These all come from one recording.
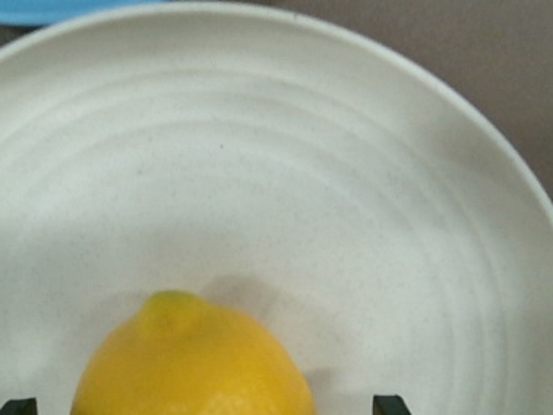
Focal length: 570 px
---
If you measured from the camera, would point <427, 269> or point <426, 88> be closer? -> Point <426, 88>.
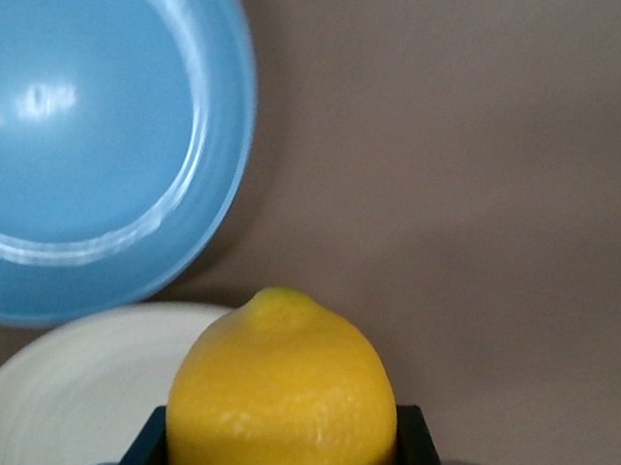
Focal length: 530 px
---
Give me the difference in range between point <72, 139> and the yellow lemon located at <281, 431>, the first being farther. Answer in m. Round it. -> 0.12 meters.
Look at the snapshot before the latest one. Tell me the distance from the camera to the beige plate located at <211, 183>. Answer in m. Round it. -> 0.17 meters.
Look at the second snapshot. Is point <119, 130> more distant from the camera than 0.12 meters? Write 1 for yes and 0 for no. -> 1
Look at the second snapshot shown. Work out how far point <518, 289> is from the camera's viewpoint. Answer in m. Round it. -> 0.26 meters.
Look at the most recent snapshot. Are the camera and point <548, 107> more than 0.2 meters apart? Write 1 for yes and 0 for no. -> 1
